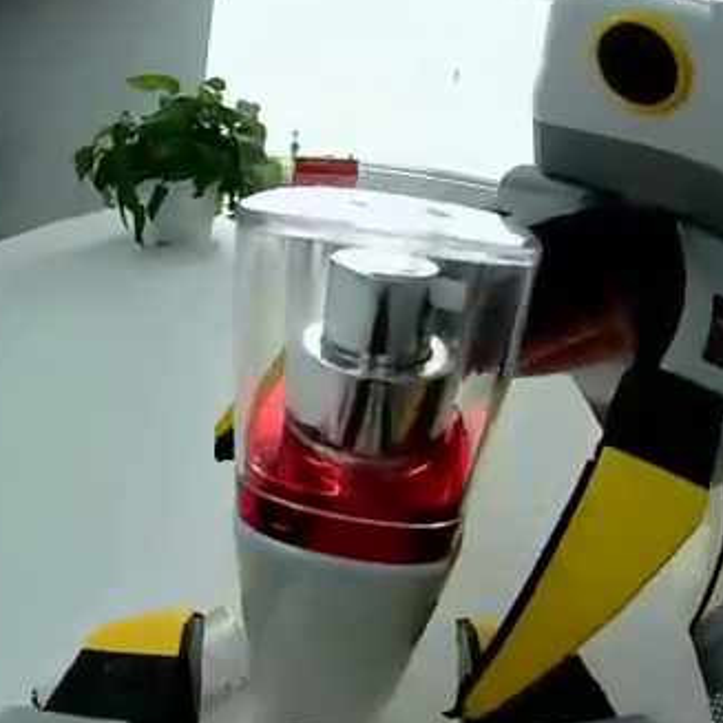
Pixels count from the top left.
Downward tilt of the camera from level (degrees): 25
